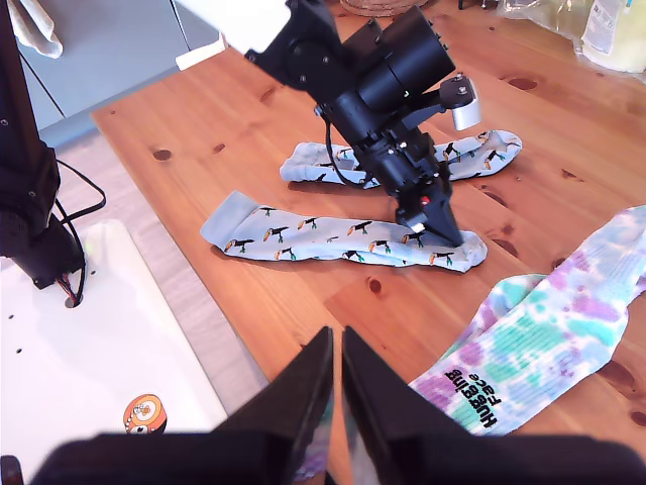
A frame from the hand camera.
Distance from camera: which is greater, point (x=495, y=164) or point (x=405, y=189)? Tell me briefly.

Point (x=495, y=164) is deeper.

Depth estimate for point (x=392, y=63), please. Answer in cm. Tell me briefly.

Maybe 36.7 centimeters.

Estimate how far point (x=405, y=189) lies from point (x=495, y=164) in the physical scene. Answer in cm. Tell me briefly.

17.6 centimeters

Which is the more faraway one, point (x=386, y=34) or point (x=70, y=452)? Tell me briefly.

The more distant is point (x=386, y=34).

